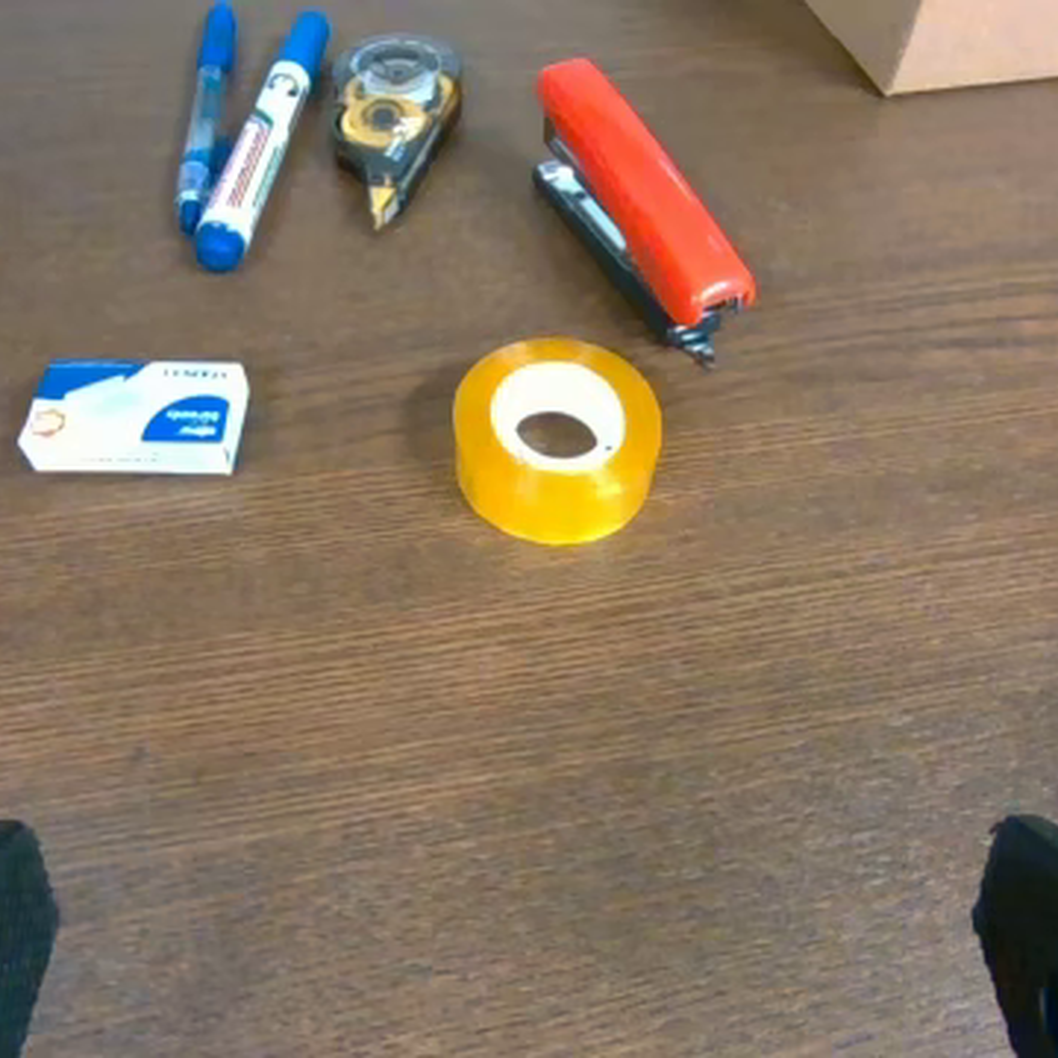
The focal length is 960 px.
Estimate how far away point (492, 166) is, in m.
0.336
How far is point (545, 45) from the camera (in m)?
0.383
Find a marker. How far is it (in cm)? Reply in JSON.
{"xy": [221, 236], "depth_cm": 28.8}
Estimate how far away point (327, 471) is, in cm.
25.5
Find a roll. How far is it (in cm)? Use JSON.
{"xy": [548, 498], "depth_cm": 23.6}
